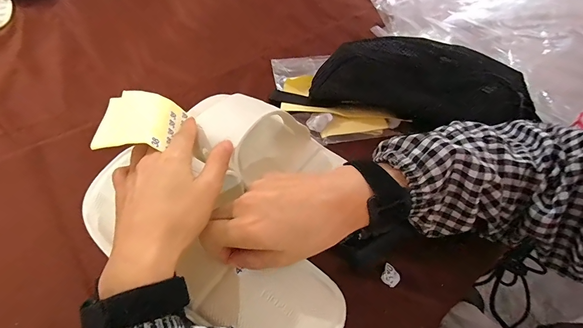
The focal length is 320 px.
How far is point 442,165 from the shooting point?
9.51 inches

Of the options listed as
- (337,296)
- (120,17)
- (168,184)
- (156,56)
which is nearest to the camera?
(168,184)

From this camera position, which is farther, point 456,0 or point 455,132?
point 456,0

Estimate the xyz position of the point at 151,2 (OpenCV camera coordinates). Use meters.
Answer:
(-0.254, -0.292, 0.571)

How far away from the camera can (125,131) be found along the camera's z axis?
10.65 inches

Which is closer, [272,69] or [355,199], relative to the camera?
[355,199]

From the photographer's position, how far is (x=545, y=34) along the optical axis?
17.46 inches

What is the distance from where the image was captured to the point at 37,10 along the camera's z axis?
20.88 inches

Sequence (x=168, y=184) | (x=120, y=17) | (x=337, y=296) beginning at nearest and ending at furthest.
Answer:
1. (x=168, y=184)
2. (x=337, y=296)
3. (x=120, y=17)

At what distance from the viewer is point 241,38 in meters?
0.517

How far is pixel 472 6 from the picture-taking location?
0.516m

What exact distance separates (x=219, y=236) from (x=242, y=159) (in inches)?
4.67

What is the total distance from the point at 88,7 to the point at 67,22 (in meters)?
0.049

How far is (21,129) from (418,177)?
1.449 feet

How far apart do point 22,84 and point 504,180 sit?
23.12 inches

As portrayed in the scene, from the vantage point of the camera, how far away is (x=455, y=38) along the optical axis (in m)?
0.472

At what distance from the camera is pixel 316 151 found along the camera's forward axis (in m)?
0.364

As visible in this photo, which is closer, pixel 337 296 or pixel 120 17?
pixel 337 296

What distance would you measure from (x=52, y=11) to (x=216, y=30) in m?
0.285

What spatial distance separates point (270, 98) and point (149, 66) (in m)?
0.195

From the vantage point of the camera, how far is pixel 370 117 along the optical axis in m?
0.401

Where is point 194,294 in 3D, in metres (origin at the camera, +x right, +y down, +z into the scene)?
(-0.084, 0.112, 0.273)

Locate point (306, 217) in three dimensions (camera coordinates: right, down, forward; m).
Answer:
(0.011, 0.040, 0.237)
